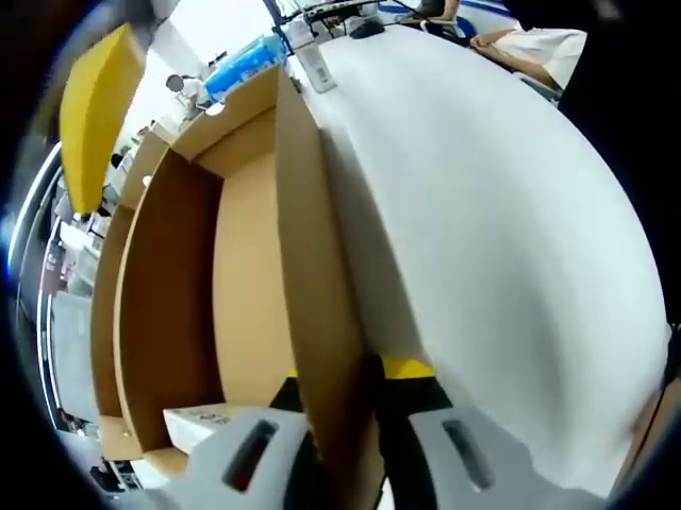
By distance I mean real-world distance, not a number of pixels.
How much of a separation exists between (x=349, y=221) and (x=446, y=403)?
5.12 inches

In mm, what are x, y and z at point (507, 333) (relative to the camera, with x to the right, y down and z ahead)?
(89, 45, 105)

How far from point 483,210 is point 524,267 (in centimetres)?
4.7

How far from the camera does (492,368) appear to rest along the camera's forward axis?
0.330 ft

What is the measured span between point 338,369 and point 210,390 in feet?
0.50

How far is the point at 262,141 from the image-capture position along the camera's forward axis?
210 millimetres

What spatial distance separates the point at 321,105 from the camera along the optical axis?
23.4cm

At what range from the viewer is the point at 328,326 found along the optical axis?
0.262 feet

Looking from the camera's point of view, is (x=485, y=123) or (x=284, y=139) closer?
(x=284, y=139)

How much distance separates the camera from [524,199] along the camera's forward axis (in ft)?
0.41

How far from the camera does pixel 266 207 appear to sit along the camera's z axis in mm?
190

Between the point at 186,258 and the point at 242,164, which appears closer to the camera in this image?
the point at 186,258

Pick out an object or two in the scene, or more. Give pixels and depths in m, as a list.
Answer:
- wide white counter (500, 234): 0.125 m

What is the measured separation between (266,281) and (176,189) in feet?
0.50

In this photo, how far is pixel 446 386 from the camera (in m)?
0.11

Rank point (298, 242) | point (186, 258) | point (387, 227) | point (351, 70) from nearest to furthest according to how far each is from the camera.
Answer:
1. point (298, 242)
2. point (387, 227)
3. point (186, 258)
4. point (351, 70)

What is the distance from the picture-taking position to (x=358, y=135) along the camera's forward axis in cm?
19.2

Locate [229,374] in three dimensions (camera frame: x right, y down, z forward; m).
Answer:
(-0.103, 0.096, 0.145)
